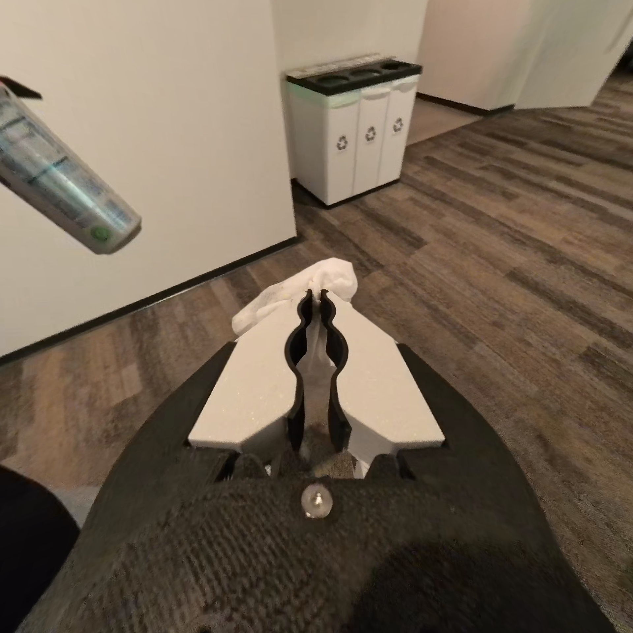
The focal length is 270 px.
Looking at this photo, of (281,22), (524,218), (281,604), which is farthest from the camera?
(524,218)

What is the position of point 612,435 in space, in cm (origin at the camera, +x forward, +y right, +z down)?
(105.5, 117.4, 47.3)

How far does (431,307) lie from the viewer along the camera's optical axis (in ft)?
4.902

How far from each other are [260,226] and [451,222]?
140.3 centimetres

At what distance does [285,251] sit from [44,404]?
1503 millimetres

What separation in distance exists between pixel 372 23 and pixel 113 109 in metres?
2.003

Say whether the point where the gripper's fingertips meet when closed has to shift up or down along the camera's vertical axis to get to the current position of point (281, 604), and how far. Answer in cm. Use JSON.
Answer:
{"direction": "down", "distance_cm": 5.6}

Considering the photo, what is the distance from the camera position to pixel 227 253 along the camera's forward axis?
166.7cm

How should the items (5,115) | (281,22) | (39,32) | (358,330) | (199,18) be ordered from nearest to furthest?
(358,330)
(5,115)
(39,32)
(199,18)
(281,22)

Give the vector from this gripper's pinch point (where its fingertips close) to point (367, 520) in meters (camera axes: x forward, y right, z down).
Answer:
(-0.106, 0.009, 0.051)

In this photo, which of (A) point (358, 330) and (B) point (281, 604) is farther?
(A) point (358, 330)

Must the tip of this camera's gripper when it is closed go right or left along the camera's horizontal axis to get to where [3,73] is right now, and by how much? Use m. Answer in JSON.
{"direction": "left", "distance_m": 0.975}

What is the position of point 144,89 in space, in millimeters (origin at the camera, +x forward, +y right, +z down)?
(1012, -654, -864)

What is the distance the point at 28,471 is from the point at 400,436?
166.3cm

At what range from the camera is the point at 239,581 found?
41mm

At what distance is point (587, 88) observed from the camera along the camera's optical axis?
10.493 feet

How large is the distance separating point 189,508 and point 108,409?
1.538m

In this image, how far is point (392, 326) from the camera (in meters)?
1.425

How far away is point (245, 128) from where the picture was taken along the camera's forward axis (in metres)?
1.270

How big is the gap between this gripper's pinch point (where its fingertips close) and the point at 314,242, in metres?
1.837

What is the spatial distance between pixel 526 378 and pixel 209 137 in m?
1.823

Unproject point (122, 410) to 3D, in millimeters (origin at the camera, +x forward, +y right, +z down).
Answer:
(1207, -883, 428)

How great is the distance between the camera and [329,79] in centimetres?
170.2

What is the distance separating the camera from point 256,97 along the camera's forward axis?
1.214 meters

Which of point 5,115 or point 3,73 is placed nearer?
point 5,115

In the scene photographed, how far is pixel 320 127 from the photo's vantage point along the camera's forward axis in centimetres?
177.8

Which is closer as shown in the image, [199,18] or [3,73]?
[3,73]
